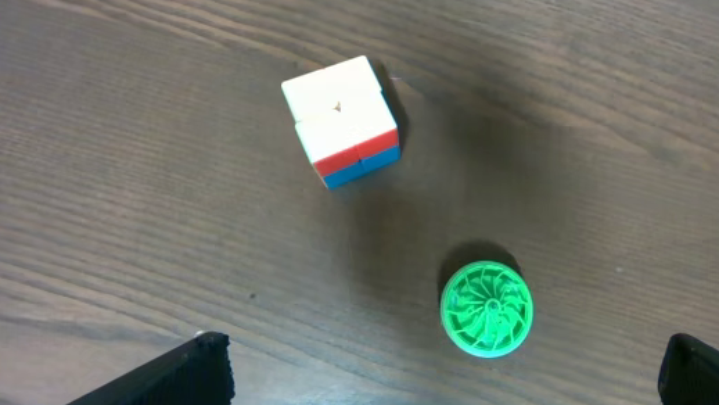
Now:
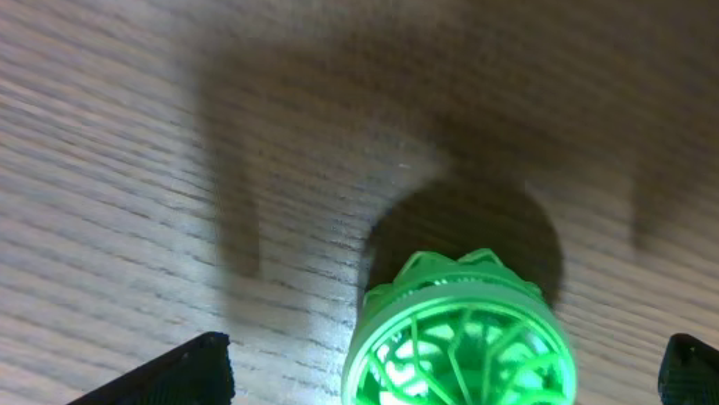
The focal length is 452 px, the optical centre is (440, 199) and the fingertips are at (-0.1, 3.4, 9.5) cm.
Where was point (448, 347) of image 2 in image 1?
[479, 283]
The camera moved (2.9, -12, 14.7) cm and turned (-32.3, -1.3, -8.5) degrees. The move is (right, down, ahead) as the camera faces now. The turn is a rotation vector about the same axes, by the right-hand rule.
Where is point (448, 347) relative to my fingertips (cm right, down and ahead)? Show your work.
Match in image 1: (479, 283)
Lens distortion: small
With the camera's turn undone = (479, 283) rotated by (32.3, 1.3, 8.5) degrees = (499, 26)
Shift in y = 26 - 347 = -321 px
Pixels from centre = 26 - 199 = -173 px
Depth = (focal length * move down - pixels from centre * move ahead) / shift = (452 * (-12) - (-173) * 14.7) / (-321) = (-5424 - (-2543.1)) / (-321) = -2880.9 / (-321) = 9.0 cm
Right of the camera = (x - centre x) * depth / focal length = (448 - 440) * 9.0 / 452 = 0.2 cm
Down from the camera = (y - centre y) * depth / focal length = (347 - 199) * 9.0 / 452 = 2.9 cm
Offset = (right, down, depth) - fingertips = (0.2, 2.9, 9.0) - (-0.1, 3.4, 9.5) = (0.3, -0.5, -0.5) cm
If I closed now, would that point be between the fingertips? yes
